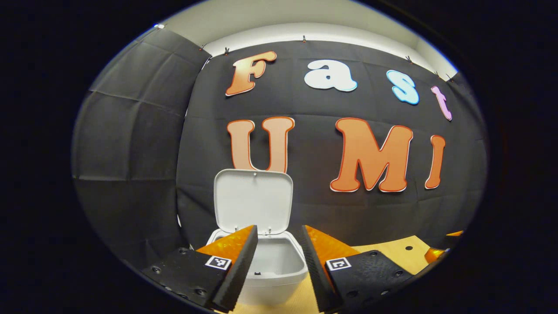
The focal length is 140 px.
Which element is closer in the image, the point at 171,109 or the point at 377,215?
the point at 377,215

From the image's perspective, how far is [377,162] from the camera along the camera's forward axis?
479 millimetres

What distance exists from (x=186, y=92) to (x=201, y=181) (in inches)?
26.11

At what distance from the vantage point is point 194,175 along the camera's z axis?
655 millimetres

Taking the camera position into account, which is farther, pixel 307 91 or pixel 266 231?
pixel 307 91

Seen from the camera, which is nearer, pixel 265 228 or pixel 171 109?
pixel 265 228

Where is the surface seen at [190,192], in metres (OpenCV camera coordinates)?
(-0.491, 0.217, 0.644)

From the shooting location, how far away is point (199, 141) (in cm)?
67.4

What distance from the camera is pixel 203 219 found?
0.635 m

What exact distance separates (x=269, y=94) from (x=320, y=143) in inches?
14.53

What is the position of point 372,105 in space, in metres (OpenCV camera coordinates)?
(0.435, -0.278, 0.496)

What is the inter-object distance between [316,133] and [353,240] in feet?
2.045

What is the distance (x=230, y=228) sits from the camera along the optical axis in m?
0.346

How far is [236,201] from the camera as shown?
0.348 meters

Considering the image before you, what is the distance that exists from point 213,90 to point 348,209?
40.92 inches

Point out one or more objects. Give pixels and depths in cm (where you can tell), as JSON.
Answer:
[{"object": "lid", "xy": [253, 200], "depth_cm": 35.7}, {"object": "bin", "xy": [279, 261]}]

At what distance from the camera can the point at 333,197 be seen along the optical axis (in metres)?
0.539

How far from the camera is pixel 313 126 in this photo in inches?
21.99
